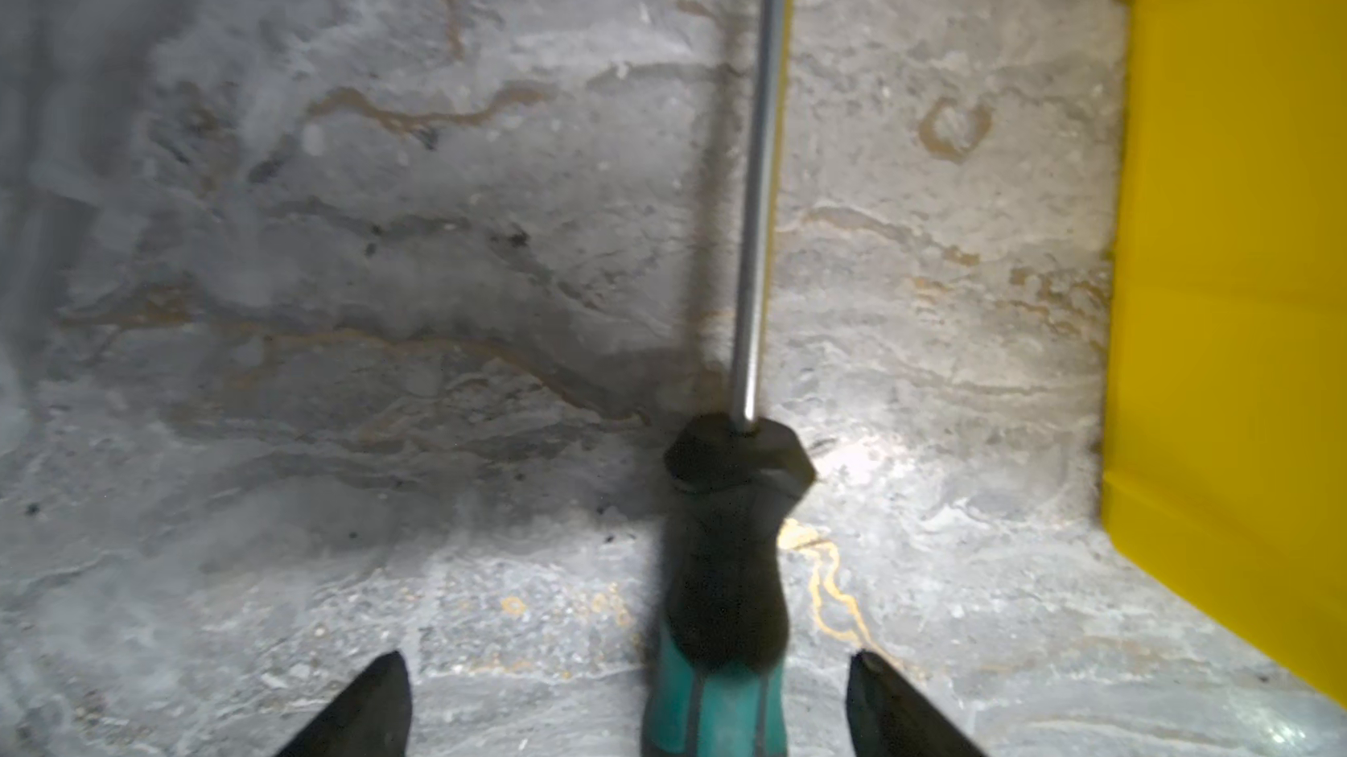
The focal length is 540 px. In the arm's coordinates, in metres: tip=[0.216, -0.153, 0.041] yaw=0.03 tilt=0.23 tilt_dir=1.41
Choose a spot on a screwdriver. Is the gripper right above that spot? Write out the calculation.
Screwdriver: pixel (712, 739)
Going straight down, the gripper lands at: (625, 575)
Gap right in the image ≈ 0.016 m
Gap up in the image ≈ -0.018 m
Image right, in the arm's axes = (cos(yaw), sin(yaw)) = (cos(0.03), sin(0.03)) = (1.000, 0.030)
Image up, in the arm's axes = (-sin(yaw), cos(yaw)) = (-0.030, 1.000)
Move = gap right * image right + gap up * image up = 0.016 * (1.000, 0.030) + (-0.018) * (-0.030, 1.000) = (0.017, -0.018) m
Goal = tip + move = (0.216, -0.153) + (0.017, -0.018) = (0.233, -0.171) m
Distance to move = sqrt(0.017^2 + (-0.018)^2) = 0.025 m
Lined up (within 0.02 m)? 0.025 >= 0.02, so no
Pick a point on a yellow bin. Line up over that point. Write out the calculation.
Yellow bin: pixel (1259, 495)
Going straight down, the gripper lands at: (625, 575)
Gap right in the image ≈ 0.109 m
Gap up in the image ≈ 0.034 m
Image right, in the arm's axes = (cos(yaw), sin(yaw)) = (cos(0.03), sin(0.03)) = (1.000, 0.030)
Image up, in the arm's axes = (-sin(yaw), cos(yaw)) = (-0.030, 1.000)
Move = gap right * image right + gap up * image up = 0.109 * (1.000, 0.030) + 0.034 * (-0.030, 1.000) = (0.108, 0.037) m
Goal = tip + move = (0.216, -0.153) + (0.108, 0.037) = (0.324, -0.116) m
Distance to move = sqrt(0.108^2 + 0.037^2) = 0.114 m
Lined up before the move (within 0.02 m)? 0.114 >= 0.02, so no
